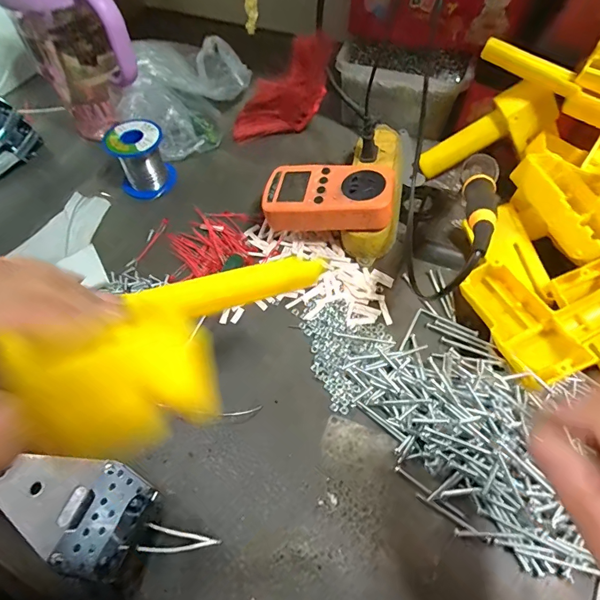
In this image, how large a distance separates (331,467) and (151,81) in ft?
1.590

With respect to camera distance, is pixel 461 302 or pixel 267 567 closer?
pixel 267 567

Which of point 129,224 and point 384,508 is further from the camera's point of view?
point 129,224

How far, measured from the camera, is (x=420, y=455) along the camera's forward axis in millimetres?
309

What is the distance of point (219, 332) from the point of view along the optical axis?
37.8cm

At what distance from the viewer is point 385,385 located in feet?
1.077

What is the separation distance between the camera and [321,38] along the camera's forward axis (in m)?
0.449

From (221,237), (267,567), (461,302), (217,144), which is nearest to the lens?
(267,567)

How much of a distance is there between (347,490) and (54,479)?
21.9cm

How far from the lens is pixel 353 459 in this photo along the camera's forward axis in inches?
12.27

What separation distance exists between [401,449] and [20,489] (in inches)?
11.29

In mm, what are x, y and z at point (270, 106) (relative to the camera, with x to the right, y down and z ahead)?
(-40, -260, 531)

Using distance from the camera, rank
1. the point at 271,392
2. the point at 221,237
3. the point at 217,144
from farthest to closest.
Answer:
the point at 217,144 → the point at 221,237 → the point at 271,392

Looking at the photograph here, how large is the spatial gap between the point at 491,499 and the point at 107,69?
0.605 metres

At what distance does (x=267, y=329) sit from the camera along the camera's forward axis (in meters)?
0.378

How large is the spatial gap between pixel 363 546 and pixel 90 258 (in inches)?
14.77

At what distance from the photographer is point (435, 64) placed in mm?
519

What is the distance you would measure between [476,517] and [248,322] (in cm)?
24.6

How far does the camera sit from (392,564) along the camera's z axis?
0.273 metres

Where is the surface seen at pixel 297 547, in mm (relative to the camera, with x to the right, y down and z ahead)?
(-2, 173, 276)

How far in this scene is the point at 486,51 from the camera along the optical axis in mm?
394

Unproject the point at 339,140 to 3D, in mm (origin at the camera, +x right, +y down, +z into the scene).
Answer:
(56, -227, 563)
